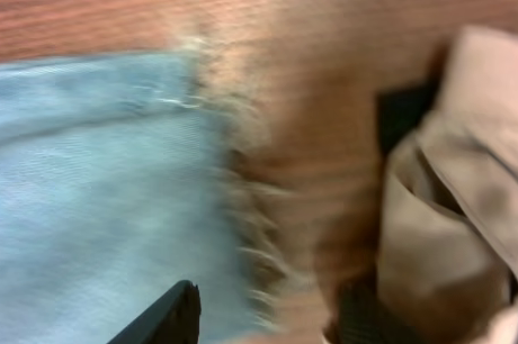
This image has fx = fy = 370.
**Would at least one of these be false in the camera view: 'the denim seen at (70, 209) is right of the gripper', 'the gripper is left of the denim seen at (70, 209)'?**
yes

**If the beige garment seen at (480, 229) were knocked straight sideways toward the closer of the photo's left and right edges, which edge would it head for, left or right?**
right

